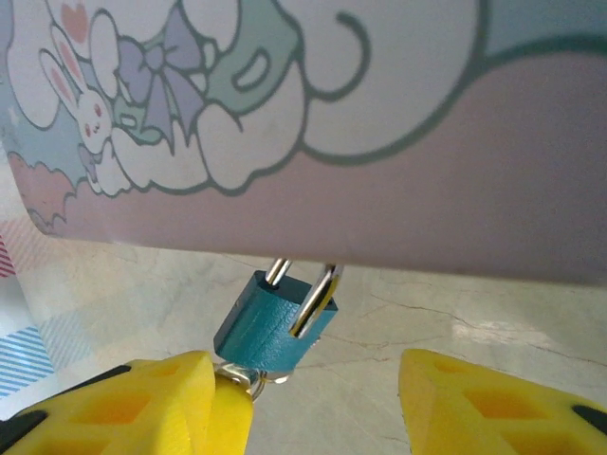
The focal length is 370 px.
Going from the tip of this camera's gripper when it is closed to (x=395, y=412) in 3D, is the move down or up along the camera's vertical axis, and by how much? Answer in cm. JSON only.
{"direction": "down", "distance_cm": 3.4}

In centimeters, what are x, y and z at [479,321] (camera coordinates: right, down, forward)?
(5.3, 2.7, 10.8)

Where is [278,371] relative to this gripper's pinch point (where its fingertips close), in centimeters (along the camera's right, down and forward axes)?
(-0.7, 0.3, 0.6)

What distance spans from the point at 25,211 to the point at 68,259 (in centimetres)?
11.4

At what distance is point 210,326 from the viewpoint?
212 mm

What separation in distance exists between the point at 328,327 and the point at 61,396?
0.099 meters

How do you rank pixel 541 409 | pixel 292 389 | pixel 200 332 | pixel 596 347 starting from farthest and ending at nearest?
pixel 200 332 → pixel 292 389 → pixel 596 347 → pixel 541 409

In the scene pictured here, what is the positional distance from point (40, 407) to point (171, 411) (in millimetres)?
23

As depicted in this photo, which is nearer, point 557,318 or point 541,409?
point 541,409

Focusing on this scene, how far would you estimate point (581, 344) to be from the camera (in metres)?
0.093

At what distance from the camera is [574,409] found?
0.062 m

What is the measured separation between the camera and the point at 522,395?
67mm

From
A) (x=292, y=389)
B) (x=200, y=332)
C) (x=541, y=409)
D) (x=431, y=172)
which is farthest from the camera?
(x=200, y=332)

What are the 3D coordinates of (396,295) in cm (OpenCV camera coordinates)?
(3.3, 2.2, 12.4)

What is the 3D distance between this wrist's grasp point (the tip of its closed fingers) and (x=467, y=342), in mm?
54

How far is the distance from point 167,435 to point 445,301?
0.278 feet

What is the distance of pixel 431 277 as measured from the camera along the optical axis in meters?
0.115

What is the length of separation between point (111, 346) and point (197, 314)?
6.99 inches

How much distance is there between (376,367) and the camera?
139 mm

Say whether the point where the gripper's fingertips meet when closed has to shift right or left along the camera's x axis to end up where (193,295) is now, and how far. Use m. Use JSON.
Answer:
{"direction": "left", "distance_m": 0.062}

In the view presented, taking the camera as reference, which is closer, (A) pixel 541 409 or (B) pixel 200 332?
(A) pixel 541 409

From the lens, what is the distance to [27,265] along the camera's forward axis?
1.571 ft

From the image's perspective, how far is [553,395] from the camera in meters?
0.066

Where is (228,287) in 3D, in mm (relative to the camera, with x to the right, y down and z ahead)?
(-36, 30, 189)

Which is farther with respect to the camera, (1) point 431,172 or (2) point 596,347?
(2) point 596,347

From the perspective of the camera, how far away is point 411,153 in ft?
0.130
